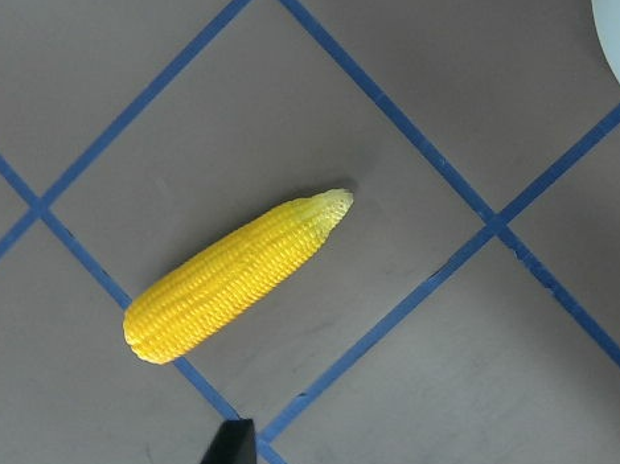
Question: Euclidean distance, fingertips → the yellow corn (cm)? A rough figure will do. Digits only.
Answer: 29

